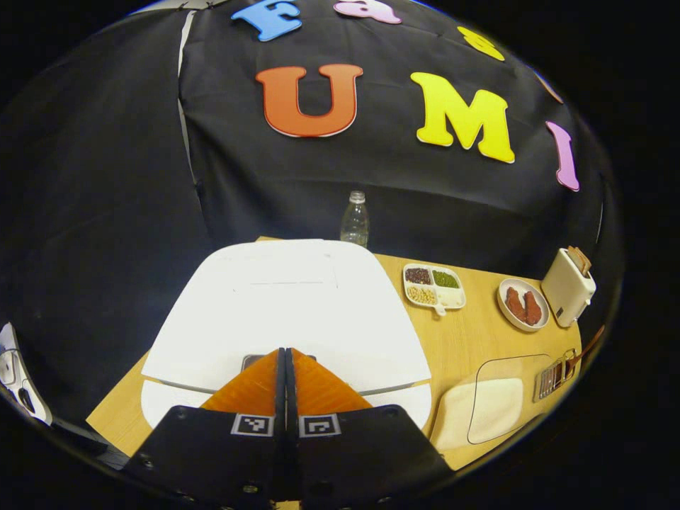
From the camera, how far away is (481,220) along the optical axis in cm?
60.3

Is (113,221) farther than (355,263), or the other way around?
(113,221)

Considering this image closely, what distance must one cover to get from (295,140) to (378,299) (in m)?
0.547

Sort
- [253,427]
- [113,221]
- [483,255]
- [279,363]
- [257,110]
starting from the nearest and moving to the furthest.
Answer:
[253,427]
[279,363]
[113,221]
[257,110]
[483,255]

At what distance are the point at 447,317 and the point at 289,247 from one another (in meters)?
0.345

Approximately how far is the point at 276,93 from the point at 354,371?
72.7cm

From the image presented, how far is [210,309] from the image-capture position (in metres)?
0.196

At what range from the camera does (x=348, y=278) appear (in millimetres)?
254

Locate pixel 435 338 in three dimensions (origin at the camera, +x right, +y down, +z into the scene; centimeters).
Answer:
(18.2, 16.7, 36.2)

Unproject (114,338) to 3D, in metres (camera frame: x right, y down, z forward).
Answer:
(-0.695, 0.313, 0.395)

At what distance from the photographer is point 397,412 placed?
69 millimetres

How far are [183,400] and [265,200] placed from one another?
25.10 inches

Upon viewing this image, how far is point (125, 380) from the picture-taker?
6.96 inches

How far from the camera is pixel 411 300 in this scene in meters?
0.440

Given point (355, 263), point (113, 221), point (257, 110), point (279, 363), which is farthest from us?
point (257, 110)

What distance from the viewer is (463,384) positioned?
0.787 feet

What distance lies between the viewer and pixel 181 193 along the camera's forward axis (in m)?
0.558

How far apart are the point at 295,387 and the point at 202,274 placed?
0.674 ft

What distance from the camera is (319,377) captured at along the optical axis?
4.28 inches

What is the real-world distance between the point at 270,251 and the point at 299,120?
1.568 feet

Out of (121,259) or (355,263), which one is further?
(121,259)

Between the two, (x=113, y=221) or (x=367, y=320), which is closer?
(x=367, y=320)

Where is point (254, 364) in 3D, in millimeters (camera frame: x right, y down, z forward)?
(-49, 76, 116)
